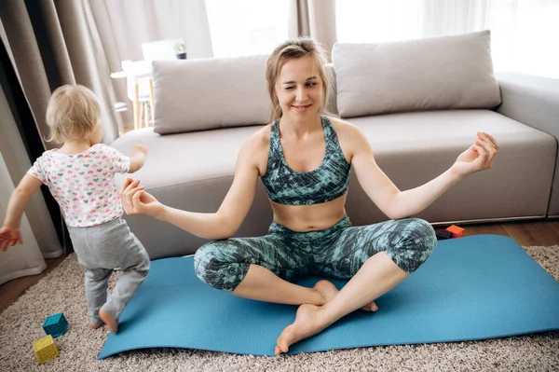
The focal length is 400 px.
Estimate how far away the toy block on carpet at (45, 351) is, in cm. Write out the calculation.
Edge pixels: (40, 338), (49, 361)
Physical size ≈ 7.5 cm
Apparent size = √((49 − 40)² + (361 − 338)²) = 25 px
Depth = focal length × physical size / apparent size = 400 × 7.5 / 25 = 120.0 cm
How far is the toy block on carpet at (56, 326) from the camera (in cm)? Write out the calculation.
Edge pixels: (42, 326), (68, 325)
Physical size ≈ 8.5 cm
Apparent size = √((68 − 42)² + (326 − 325)²) = 26 px
Depth = focal length × physical size / apparent size = 400 × 8.5 / 26 = 130.8 cm
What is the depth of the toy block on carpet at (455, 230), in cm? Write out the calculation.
Edge pixels: (446, 230), (464, 230)
Physical size ≈ 7.5 cm
Apparent size = 464 − 446 = 18 px
Depth = focal length × physical size / apparent size = 400 × 7.5 / 18 = 166.7 cm
